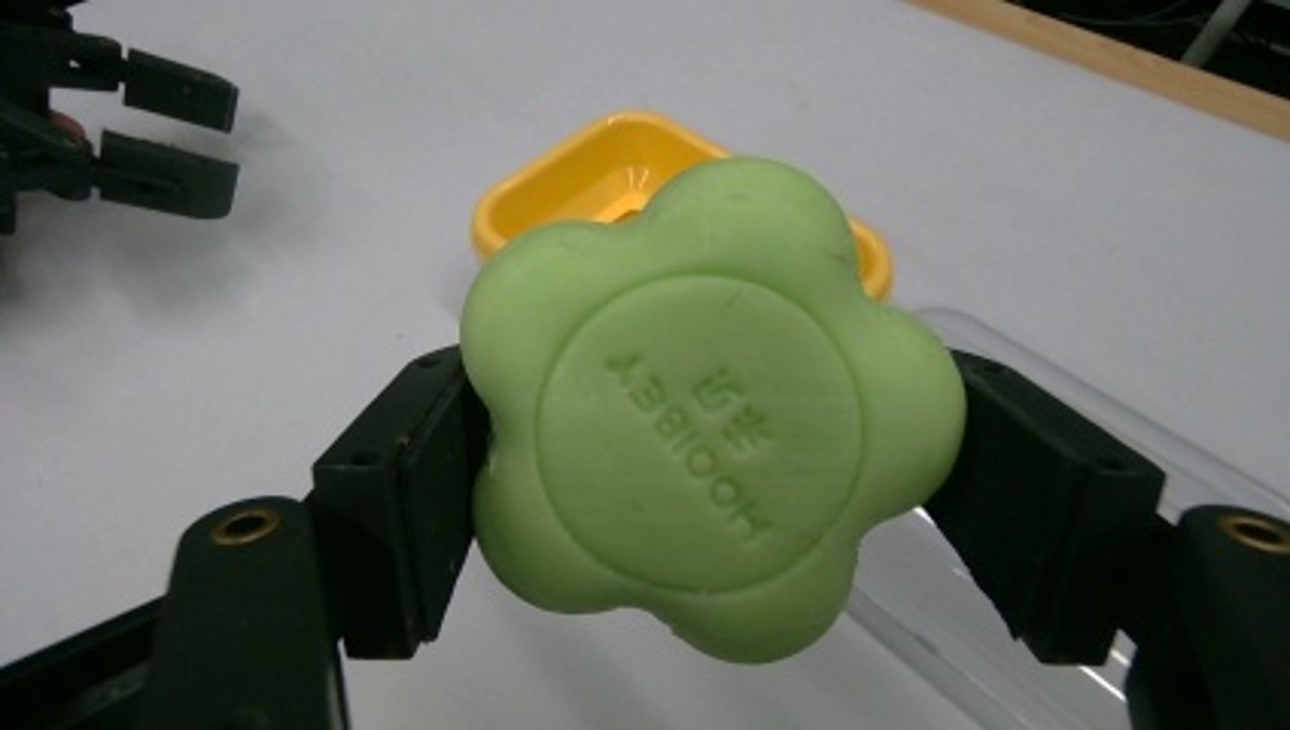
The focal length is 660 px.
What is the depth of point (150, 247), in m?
0.270
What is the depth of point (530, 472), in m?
0.077
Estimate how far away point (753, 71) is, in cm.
33.8
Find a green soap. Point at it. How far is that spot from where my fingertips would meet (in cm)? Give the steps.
Where the fingertips would meet: at (696, 403), depth ≈ 11.2 cm
Green soap: at (722, 403), depth ≈ 7.3 cm
Forward = object depth - fingertip depth = 7.3 - 11.2 = -3.9 cm
Right of the fingertips ≈ 0.0 cm
Down from the fingertips ≈ -0.2 cm
Straight-line distance = sqrt(forward^2 + right^2 + down^2) = sqrt((-3.9)^2 + 0.0^2 + (-0.2)^2) = 3.9 cm
